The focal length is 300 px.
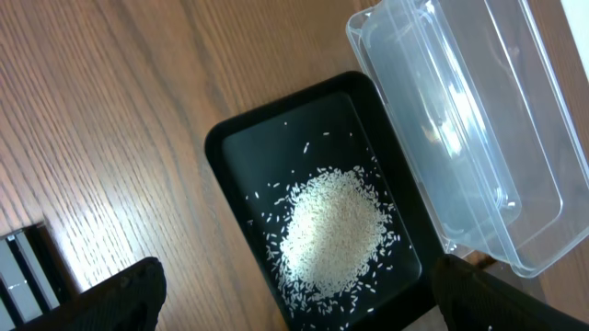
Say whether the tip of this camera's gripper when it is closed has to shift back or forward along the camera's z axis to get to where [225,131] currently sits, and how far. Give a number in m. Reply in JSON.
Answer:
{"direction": "forward", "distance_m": 0.195}

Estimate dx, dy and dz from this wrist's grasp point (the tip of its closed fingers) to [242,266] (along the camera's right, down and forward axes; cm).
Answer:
(-5.5, 6.8, 21.0)

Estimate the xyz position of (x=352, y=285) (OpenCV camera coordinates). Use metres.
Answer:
(0.063, 0.135, 0.336)

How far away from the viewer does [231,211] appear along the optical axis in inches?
11.92

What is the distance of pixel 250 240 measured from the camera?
0.305 m

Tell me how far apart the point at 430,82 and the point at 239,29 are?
7.79 inches

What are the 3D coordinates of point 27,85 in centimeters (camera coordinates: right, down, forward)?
(-23.8, -7.1, 26.0)

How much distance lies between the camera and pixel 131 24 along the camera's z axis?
283mm

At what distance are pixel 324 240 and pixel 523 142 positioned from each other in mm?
258

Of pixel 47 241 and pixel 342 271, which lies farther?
pixel 342 271

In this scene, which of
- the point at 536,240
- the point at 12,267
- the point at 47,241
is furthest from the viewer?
the point at 536,240

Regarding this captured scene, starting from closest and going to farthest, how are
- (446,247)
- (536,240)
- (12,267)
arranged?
(12,267), (536,240), (446,247)

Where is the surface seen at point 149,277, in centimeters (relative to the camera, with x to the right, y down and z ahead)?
(-4.3, 3.2, 8.6)

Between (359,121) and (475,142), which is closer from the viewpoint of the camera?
(359,121)

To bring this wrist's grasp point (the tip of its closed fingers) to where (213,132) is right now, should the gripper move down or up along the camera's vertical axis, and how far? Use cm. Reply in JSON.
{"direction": "up", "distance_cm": 6.5}

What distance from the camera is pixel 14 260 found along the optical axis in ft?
0.787

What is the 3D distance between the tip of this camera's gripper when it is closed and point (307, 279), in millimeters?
244

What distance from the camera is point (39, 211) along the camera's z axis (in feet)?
0.852

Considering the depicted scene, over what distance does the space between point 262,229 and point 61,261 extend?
18.2 cm

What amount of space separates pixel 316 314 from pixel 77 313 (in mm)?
302

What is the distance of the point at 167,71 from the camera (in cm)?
29.1

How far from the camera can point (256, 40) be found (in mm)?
315

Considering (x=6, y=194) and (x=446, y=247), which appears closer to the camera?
(x=6, y=194)

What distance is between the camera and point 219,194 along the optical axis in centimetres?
30.1

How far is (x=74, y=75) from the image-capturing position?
0.884 ft

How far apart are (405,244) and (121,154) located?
12.64 inches

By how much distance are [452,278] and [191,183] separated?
0.840ft
